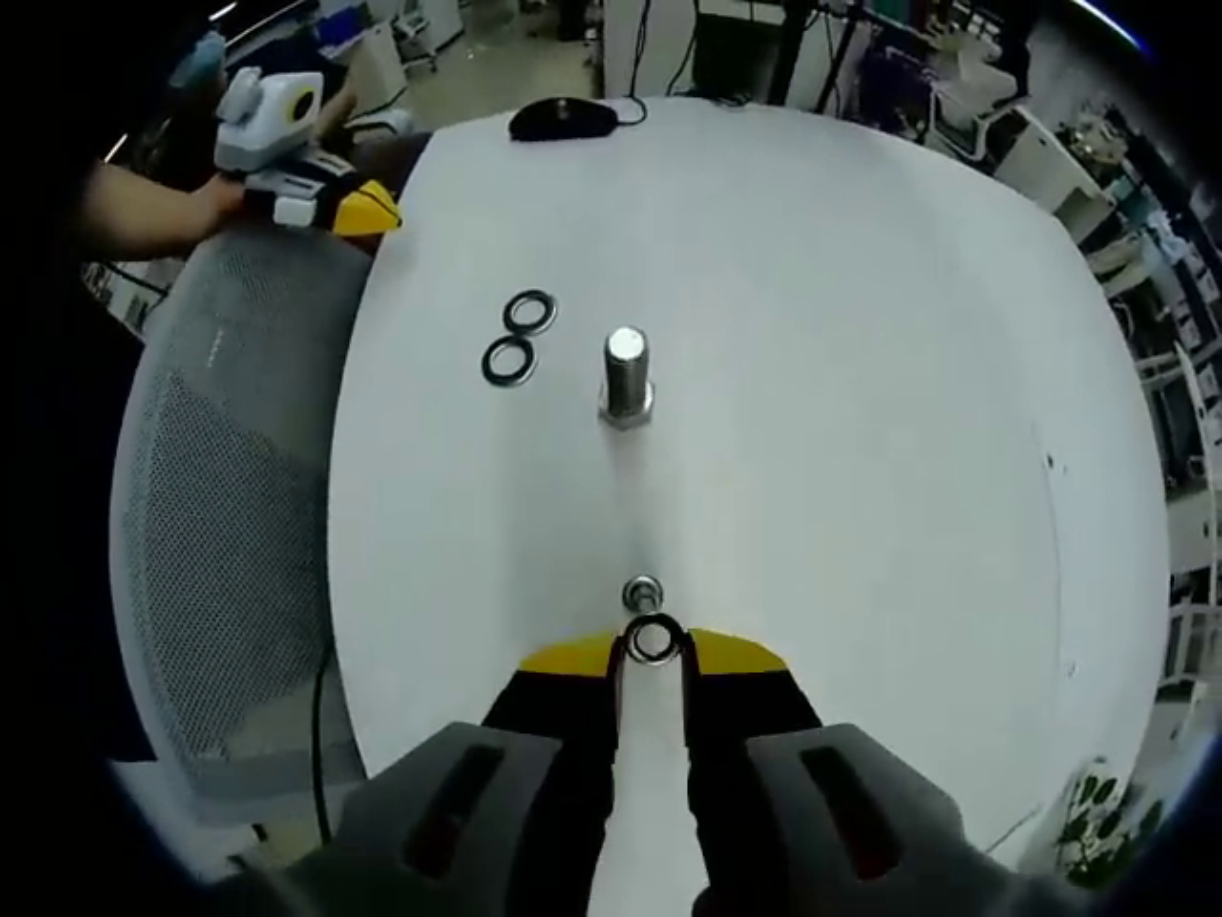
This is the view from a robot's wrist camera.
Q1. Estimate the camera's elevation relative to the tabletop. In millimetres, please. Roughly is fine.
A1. Approx. 212 mm.

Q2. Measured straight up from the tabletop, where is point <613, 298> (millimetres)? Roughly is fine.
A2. Approx. 0 mm.

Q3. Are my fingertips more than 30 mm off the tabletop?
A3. Yes.

